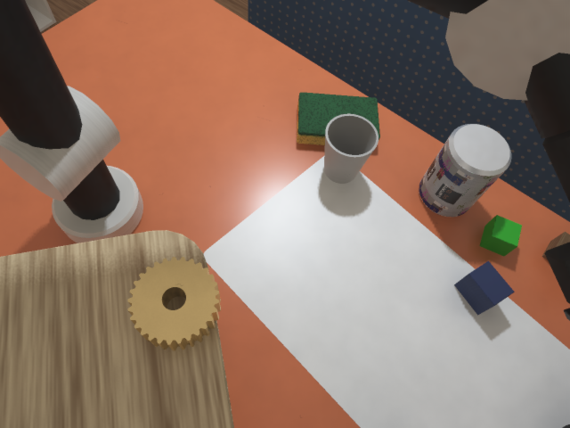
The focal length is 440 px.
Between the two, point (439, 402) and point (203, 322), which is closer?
point (203, 322)

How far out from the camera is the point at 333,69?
3.494ft

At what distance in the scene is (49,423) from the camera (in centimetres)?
22.4

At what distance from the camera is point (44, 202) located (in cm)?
55.4

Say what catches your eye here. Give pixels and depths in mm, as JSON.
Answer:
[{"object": "can", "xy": [464, 169], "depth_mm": 496}, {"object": "gear", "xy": [168, 288], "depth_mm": 243}, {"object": "cup", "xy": [348, 141], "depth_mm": 591}, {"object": "block", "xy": [500, 235], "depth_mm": 542}]

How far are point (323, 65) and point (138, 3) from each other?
48.4cm

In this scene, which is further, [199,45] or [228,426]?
[199,45]

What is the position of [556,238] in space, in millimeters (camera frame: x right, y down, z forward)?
(352, 32, 567)

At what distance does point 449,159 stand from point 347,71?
0.600 metres

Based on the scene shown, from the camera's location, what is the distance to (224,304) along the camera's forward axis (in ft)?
1.675

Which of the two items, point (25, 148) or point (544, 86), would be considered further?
point (25, 148)

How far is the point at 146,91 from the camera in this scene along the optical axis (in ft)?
2.129

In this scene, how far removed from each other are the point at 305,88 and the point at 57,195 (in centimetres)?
39.7

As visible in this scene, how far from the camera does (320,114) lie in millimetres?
618

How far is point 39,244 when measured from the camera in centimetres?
52.8

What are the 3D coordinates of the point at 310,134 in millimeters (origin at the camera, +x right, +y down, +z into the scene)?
(35, -110, 603)

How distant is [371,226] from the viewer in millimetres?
572

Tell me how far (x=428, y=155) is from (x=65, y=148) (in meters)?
0.471
